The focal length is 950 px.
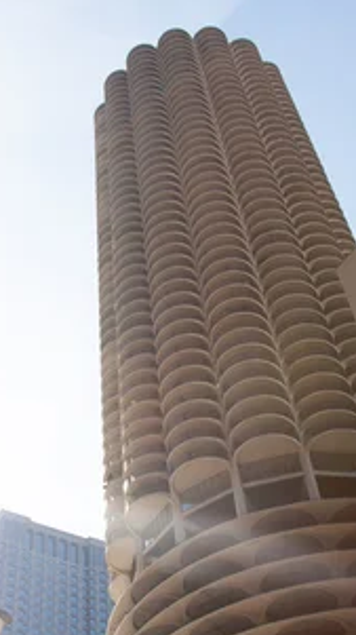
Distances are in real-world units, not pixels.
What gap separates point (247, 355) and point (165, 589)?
18895 mm

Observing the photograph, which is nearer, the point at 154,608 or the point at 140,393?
the point at 154,608

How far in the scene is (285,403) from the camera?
62.5 metres

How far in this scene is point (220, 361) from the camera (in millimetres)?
67837

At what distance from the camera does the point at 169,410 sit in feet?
220

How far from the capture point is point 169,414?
66.5 m

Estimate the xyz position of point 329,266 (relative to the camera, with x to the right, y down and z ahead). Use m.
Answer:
(12.58, -4.17, 78.63)

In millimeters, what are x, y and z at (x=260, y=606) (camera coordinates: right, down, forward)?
(4395, 15498, 49780)

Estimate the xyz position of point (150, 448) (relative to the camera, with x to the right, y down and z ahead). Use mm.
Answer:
(-1941, 9243, 66713)

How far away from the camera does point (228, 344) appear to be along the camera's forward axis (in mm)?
68717

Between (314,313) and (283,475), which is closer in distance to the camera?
(283,475)

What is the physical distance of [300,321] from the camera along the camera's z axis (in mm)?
70839

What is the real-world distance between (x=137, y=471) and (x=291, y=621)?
20712 mm

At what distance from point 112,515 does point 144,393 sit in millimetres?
9556

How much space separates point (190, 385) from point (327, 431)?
11.3m

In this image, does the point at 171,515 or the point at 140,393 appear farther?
the point at 140,393

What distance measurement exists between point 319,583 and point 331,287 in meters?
32.0

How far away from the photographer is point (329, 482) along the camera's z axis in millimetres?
59316

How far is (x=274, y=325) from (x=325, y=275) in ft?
28.1

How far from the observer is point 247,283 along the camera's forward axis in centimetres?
7421

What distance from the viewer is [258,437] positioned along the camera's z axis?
59.6m
